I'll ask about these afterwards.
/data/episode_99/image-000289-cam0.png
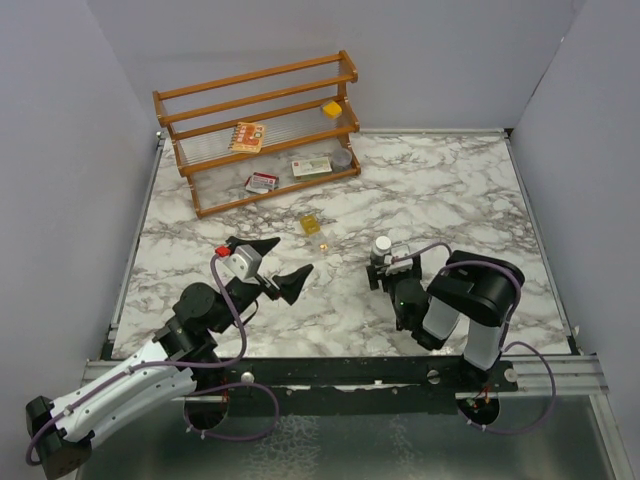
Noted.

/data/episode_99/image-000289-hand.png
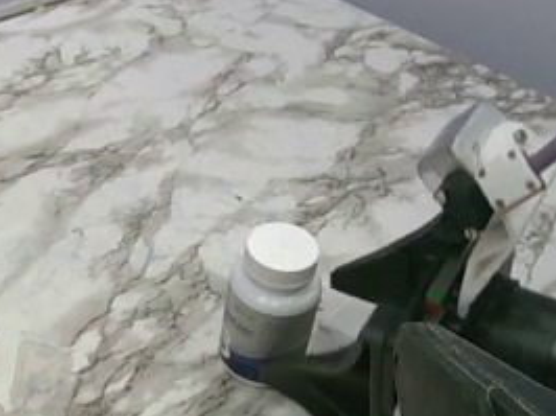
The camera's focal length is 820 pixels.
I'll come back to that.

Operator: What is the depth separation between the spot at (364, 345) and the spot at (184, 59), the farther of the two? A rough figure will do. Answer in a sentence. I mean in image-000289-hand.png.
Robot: The spot at (184, 59) is more remote from the camera than the spot at (364, 345) by 40 cm.
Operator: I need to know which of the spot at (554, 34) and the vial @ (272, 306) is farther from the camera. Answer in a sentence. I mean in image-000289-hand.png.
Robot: Comparing the vial @ (272, 306) and the spot at (554, 34), the more distant object is the spot at (554, 34).
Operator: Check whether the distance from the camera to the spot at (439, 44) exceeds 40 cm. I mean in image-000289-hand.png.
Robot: yes
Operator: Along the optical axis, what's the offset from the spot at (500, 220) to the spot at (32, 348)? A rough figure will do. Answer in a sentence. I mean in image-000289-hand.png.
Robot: Taking the spot at (500, 220) as the reference, the spot at (32, 348) is farther away by 13 cm.
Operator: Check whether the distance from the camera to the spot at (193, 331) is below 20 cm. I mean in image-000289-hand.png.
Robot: no
